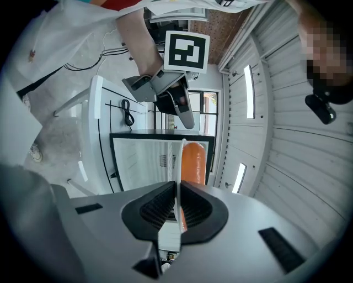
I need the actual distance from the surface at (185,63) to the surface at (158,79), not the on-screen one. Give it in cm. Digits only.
5.3
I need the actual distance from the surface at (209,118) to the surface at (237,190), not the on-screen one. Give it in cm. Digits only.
271.6
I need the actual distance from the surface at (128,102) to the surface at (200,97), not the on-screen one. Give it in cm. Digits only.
334.7
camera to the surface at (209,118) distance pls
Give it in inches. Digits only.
129.1
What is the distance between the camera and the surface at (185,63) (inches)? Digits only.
3.7
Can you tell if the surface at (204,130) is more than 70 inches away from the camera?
yes
